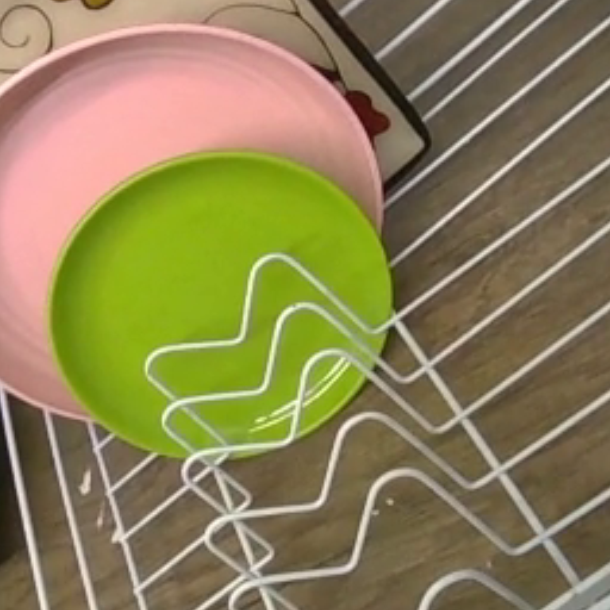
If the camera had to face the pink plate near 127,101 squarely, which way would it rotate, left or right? Left
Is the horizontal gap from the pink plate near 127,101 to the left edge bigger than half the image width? No
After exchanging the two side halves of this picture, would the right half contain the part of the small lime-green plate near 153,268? Yes
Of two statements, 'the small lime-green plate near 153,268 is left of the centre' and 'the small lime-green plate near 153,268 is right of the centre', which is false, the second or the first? The second
